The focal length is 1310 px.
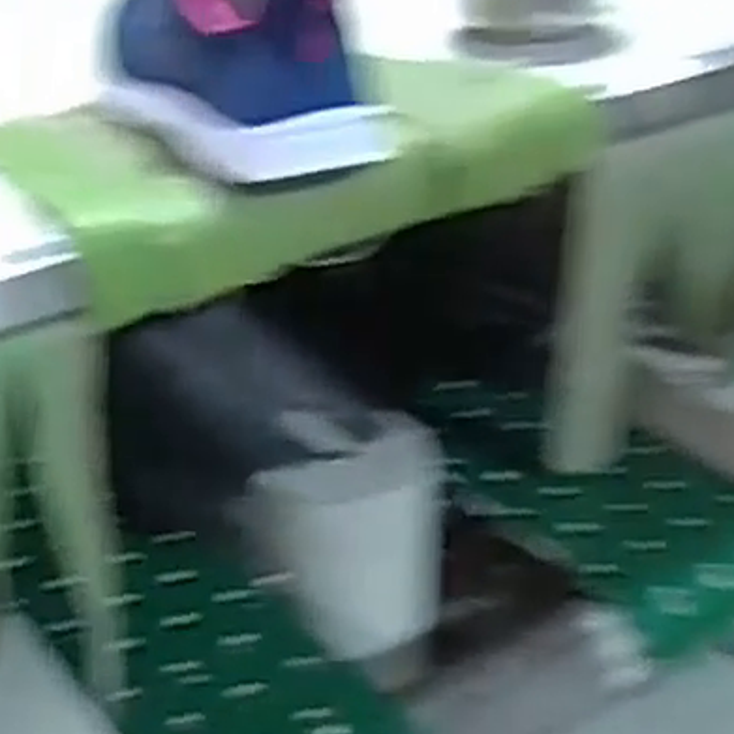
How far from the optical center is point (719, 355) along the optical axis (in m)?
0.83

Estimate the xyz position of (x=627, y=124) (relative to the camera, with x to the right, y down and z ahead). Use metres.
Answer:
(0.134, -0.125, 0.705)

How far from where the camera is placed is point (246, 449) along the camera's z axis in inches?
33.78

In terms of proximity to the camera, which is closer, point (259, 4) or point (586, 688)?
point (259, 4)

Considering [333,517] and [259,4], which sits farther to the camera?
[333,517]

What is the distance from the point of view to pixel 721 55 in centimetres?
72.3

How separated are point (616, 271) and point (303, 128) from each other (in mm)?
271

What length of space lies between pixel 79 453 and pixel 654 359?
380 millimetres

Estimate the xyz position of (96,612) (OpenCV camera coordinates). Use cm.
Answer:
(-12.4, 11.3, 58.7)

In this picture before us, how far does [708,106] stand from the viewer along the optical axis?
73.1cm

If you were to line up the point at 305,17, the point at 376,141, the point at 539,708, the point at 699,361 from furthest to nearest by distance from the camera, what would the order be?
the point at 699,361
the point at 539,708
the point at 376,141
the point at 305,17

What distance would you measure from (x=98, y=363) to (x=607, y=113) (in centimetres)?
30.2

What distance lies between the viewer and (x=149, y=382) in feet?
2.78

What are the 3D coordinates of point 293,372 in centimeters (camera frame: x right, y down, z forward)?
(-5.0, 0.4, 88.6)

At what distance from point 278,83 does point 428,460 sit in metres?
0.28

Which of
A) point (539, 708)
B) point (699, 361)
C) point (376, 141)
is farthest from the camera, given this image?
point (699, 361)

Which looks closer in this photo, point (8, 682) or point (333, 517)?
point (8, 682)

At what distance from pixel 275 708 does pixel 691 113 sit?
38.1 cm

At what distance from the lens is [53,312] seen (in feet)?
1.69

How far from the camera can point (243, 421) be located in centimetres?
85.9

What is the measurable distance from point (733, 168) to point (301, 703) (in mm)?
386

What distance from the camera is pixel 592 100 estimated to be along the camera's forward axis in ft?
2.18

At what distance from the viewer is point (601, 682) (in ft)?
2.32
